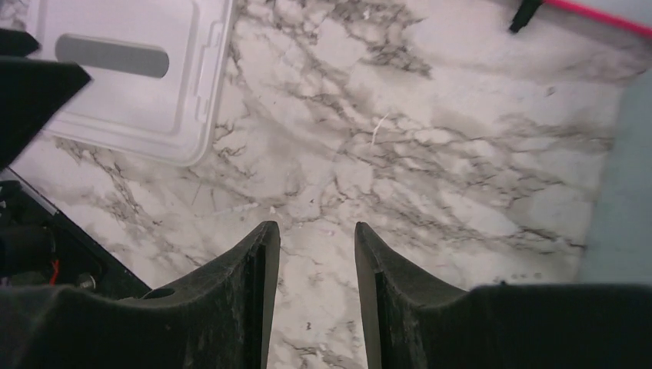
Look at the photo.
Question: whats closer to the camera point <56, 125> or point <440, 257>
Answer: point <440, 257>

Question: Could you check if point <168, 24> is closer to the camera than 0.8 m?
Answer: yes

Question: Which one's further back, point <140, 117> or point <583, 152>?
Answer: point <140, 117>

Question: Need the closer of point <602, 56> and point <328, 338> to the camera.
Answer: point <602, 56>

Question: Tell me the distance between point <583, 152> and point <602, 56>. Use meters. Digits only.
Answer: 0.083

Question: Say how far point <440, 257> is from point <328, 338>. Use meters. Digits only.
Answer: 0.146

